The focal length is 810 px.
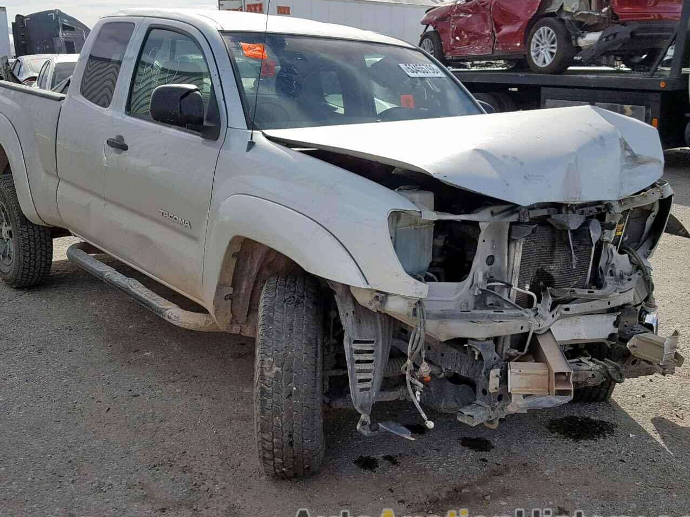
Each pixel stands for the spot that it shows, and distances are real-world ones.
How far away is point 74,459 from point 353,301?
1485mm

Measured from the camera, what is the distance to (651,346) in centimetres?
348

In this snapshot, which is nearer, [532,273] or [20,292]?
[532,273]

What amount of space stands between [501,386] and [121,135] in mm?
2512

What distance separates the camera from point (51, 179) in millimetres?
5200

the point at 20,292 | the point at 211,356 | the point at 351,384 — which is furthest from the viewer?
the point at 20,292

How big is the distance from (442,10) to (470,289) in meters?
11.8

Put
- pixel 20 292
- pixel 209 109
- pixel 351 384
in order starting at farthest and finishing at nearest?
pixel 20 292, pixel 209 109, pixel 351 384

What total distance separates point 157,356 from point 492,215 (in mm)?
2447

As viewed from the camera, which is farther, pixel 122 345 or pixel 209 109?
pixel 122 345

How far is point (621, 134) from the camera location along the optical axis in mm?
3579

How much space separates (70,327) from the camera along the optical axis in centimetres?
524

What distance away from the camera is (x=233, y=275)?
3818 mm

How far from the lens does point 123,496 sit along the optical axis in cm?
331

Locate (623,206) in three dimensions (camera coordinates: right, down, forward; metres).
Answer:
(1.21, -0.23, 3.56)

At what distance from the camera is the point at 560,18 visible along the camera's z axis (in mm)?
11493

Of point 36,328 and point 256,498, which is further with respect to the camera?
point 36,328

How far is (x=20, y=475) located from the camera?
3451 millimetres

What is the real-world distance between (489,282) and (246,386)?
1705 millimetres

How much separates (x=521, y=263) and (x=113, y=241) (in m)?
2.49

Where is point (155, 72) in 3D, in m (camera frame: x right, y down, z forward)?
(-1.05, -1.04, 4.46)

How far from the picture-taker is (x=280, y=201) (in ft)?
11.0

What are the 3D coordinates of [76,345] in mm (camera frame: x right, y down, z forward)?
(-1655, 536, 4934)
